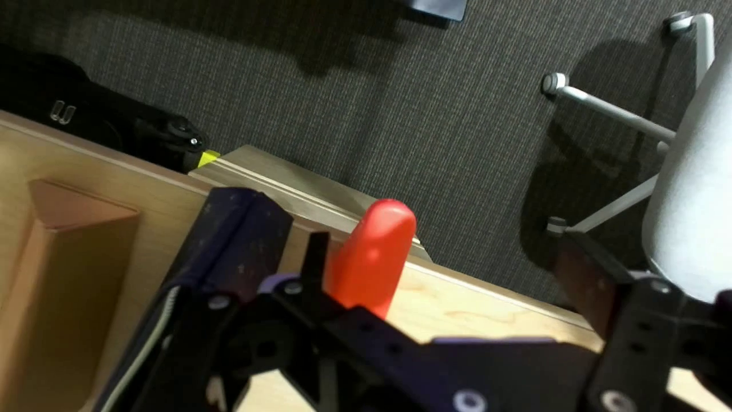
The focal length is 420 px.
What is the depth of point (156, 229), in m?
0.290
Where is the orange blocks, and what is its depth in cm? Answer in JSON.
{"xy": [374, 258], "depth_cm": 27.3}
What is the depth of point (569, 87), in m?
0.997
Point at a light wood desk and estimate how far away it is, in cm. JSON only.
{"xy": [492, 304], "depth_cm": 33.2}
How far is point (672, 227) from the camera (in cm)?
68.4
